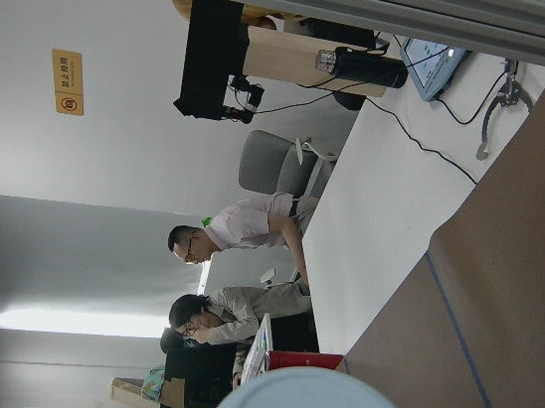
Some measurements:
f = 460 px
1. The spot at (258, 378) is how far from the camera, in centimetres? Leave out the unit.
16.1
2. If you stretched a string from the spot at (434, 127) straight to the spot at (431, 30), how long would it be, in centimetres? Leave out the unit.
56.1
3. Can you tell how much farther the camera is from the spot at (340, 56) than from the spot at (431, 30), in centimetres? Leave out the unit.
63.1
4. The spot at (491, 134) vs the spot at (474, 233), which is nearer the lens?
spot at (474, 233)
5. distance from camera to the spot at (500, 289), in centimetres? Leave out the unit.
62.9
